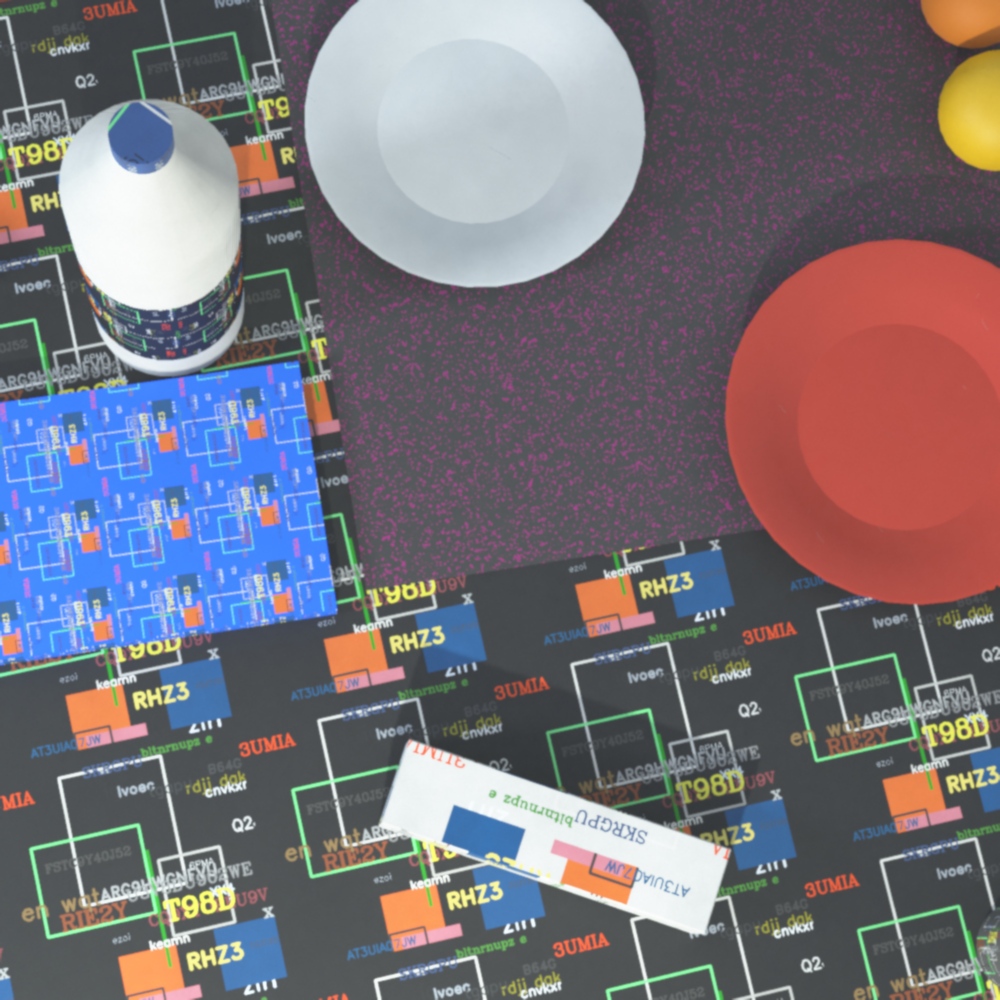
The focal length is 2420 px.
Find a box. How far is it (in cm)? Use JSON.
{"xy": [555, 837], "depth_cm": 135.2}
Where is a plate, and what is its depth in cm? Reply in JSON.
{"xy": [877, 420], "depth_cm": 144.8}
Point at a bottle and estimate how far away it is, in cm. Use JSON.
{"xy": [157, 234], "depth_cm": 117.2}
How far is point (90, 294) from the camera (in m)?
1.317
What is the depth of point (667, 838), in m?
1.357
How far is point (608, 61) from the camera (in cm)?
145.8
